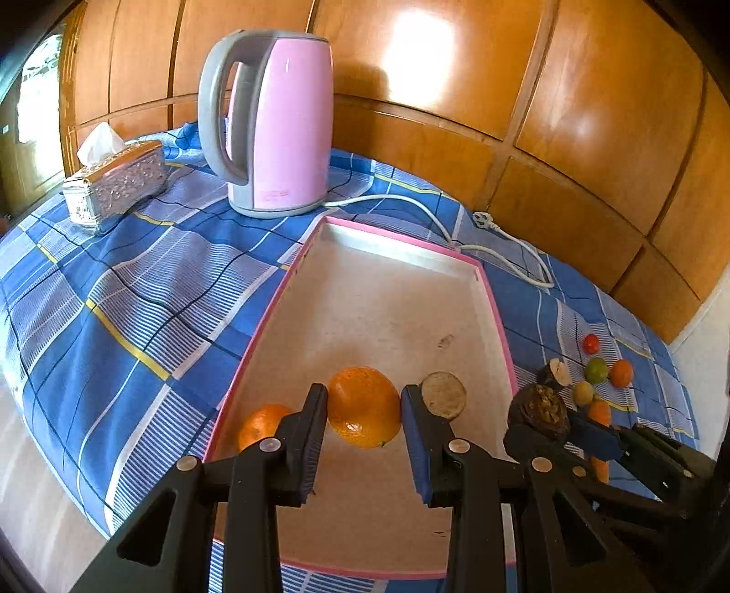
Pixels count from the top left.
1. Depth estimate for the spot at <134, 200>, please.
It's about 30.3 cm away.
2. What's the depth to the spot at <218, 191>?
That's 36.2 cm.
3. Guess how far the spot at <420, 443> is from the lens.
It's 8.2 cm away.
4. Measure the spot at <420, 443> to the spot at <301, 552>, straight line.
Roughly 10.4 cm.
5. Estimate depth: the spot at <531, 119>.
31.6 cm from the camera.
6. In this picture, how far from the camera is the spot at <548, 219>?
Roughly 42.3 cm.
